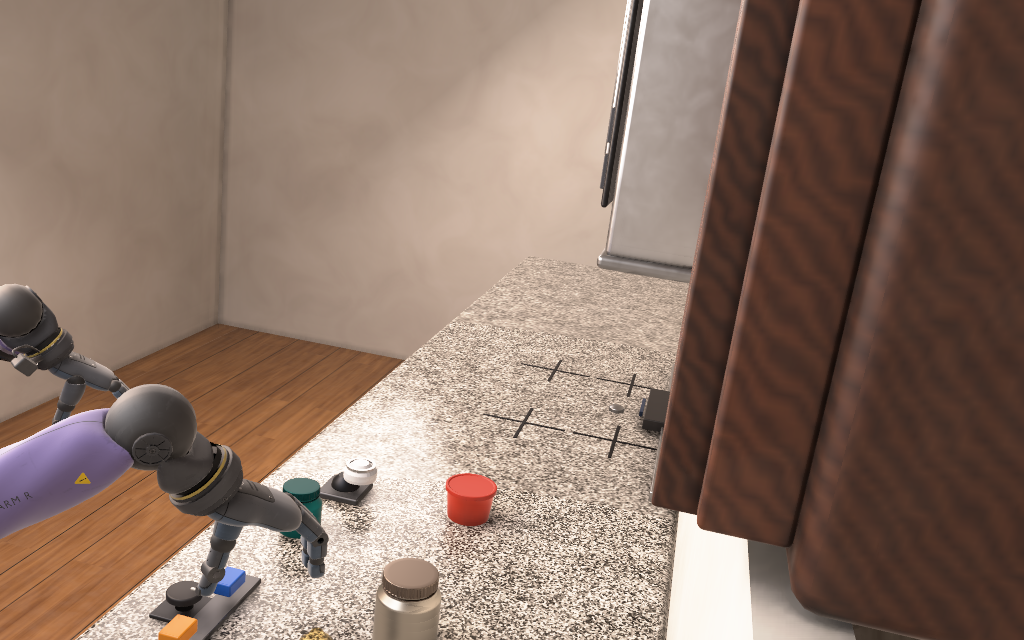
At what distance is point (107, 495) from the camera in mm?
3488

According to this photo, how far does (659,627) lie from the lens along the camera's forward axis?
1.51 metres

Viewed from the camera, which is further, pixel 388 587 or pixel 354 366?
pixel 354 366

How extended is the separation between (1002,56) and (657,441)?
1.93 m

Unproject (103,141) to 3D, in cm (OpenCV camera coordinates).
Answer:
(-199.6, -87.2, 431.0)

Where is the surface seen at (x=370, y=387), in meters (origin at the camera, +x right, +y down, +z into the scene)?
(-0.793, 0.378, 4.944)

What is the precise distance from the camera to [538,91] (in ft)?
15.99

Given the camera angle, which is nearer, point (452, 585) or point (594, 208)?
point (452, 585)

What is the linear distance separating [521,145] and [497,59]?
0.49 metres

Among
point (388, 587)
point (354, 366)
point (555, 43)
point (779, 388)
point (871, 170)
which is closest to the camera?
point (871, 170)

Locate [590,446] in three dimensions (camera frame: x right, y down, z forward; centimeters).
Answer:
(19.7, 31.7, 221.3)

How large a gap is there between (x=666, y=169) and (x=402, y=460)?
935 millimetres

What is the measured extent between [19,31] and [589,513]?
3286 mm

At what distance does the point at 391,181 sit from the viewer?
5192 mm

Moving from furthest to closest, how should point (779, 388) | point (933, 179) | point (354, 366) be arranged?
point (354, 366) → point (779, 388) → point (933, 179)

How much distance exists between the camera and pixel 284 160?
531.2 centimetres

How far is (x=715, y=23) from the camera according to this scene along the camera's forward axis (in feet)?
4.57

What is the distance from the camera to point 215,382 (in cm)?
473.6

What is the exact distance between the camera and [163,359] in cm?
496.4

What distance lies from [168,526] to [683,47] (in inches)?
108.66

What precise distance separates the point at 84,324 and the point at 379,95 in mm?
2018

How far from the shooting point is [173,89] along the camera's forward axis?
4.79 metres

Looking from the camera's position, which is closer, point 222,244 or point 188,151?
point 188,151
